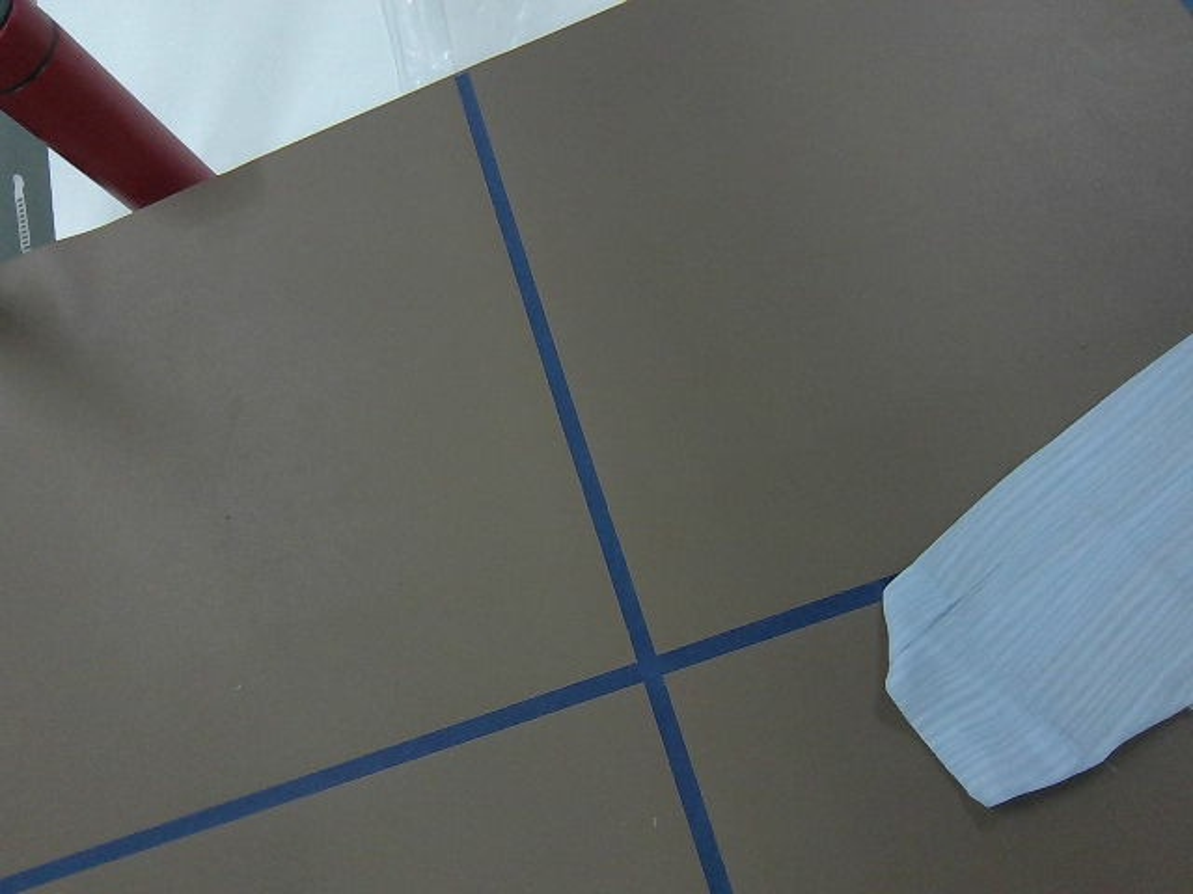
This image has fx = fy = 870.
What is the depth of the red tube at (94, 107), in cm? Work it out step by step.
True size ≈ 6.1 cm
Endpoints: (54, 150), (119, 82)
Size in the image = √((119 − 54)² + (150 − 82)²) = 94 px
Depth = focal length × true size ÷ size in the image = 870 × 6.1 ÷ 94 = 56.5 cm
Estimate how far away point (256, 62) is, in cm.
75.1
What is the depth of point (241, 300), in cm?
55.3
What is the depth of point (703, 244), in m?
0.494
